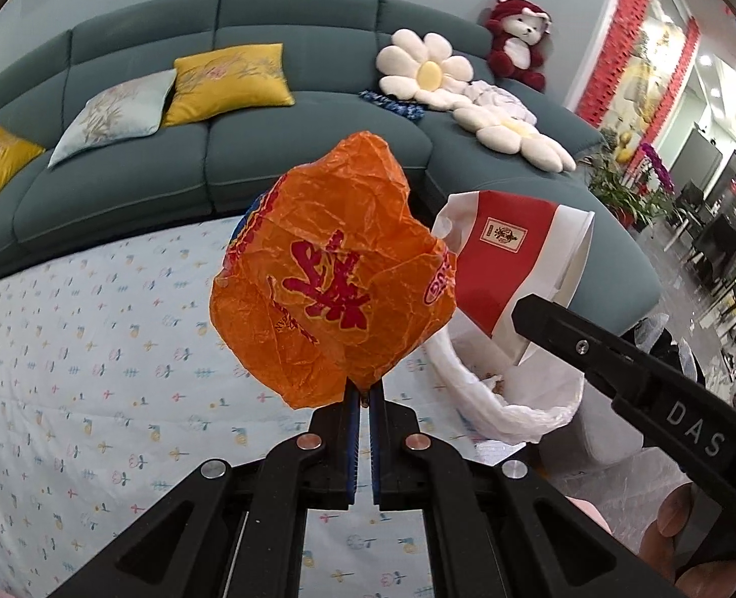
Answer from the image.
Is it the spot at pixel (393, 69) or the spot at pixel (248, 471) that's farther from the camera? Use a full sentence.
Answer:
Of the spot at pixel (393, 69) and the spot at pixel (248, 471), the one with the larger depth is the spot at pixel (393, 69).
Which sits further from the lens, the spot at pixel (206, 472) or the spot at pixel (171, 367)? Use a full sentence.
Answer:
Of the spot at pixel (171, 367) and the spot at pixel (206, 472), the one with the larger depth is the spot at pixel (171, 367).
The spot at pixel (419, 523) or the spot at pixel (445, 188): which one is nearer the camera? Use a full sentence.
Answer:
Looking at the spot at pixel (419, 523) and the spot at pixel (445, 188), what sits nearer the lens is the spot at pixel (419, 523).
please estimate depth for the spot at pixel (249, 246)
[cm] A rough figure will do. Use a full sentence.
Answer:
Measured from the camera, the spot at pixel (249, 246) is 10 centimeters away.
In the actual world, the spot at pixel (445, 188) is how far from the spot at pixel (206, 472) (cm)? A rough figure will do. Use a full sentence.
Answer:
As the crow flies, the spot at pixel (445, 188) to the spot at pixel (206, 472) is 94 centimeters.
